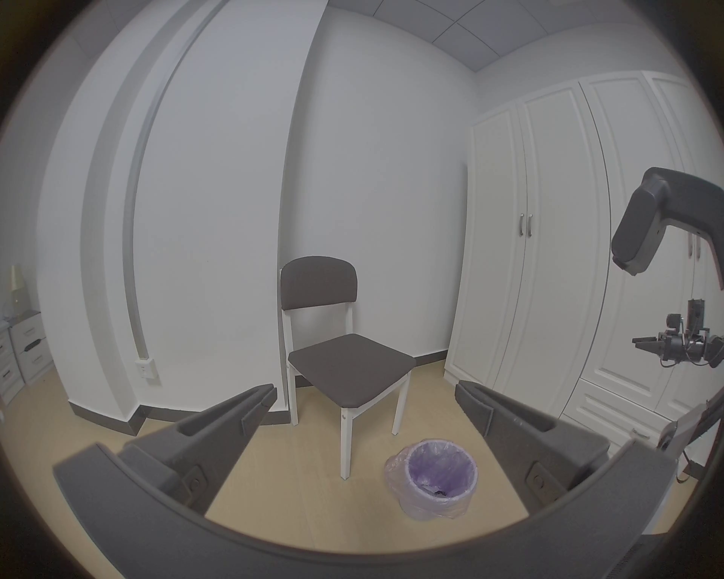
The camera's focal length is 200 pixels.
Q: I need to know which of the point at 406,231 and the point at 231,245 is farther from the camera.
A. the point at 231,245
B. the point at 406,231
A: B. the point at 406,231
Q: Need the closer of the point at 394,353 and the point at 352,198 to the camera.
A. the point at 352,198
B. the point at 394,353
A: B. the point at 394,353
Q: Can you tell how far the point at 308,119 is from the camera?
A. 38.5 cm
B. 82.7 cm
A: B. 82.7 cm
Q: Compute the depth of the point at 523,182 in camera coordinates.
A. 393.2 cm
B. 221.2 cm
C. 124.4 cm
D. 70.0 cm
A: D. 70.0 cm
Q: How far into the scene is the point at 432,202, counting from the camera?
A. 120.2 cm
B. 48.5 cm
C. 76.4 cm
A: A. 120.2 cm
